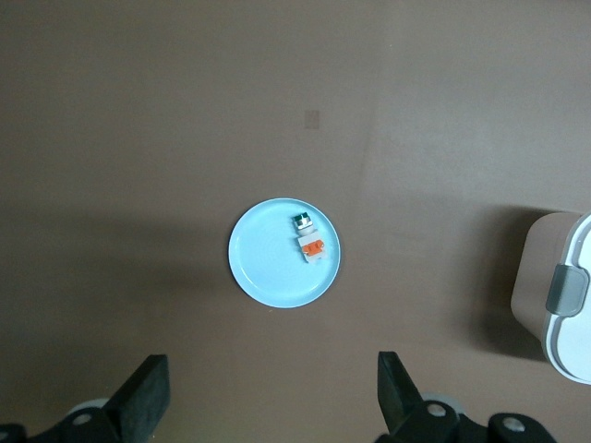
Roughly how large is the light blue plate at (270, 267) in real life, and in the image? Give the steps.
True span ≈ 18.4 cm
Opposite edges: (229, 253), (340, 253)
Apparent span = 340 - 229 = 111 px
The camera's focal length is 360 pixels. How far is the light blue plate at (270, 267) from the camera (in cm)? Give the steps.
Depth = focal length · true span / apparent span = 360 · 18.4 / 111 = 59.7 cm
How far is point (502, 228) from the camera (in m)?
0.587
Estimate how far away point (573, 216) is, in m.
0.486
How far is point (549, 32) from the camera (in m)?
0.546
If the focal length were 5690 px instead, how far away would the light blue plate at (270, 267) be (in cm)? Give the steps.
Depth = focal length · true span / apparent span = 5690 · 18.4 / 111 = 943.2 cm
